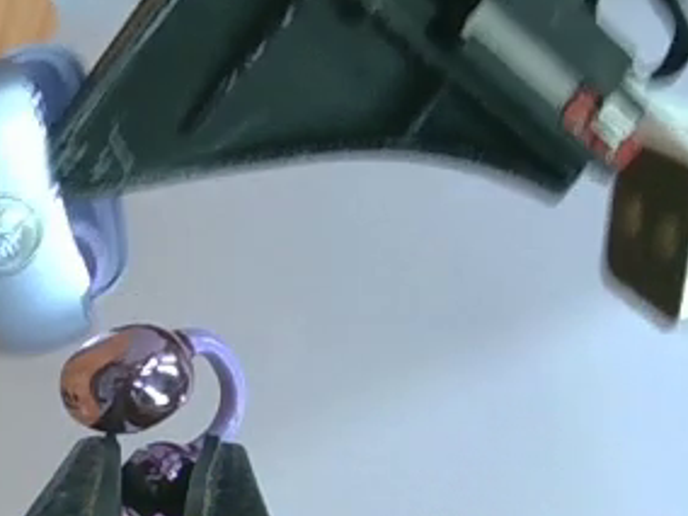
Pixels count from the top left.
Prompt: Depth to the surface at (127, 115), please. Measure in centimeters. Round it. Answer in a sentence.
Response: The surface at (127, 115) sits about 23 cm away.

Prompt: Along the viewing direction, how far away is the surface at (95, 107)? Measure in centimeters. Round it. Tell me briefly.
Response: 23 cm from the camera.

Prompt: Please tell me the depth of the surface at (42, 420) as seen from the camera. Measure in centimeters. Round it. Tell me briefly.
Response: 71 cm.

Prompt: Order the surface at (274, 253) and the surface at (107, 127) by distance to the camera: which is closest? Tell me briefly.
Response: The surface at (107, 127), by the look of it.

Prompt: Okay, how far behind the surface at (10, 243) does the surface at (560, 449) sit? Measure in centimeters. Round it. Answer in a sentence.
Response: I'd say 50 cm.

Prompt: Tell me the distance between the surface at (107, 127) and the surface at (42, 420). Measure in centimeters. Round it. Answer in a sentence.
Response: I get 52 cm.

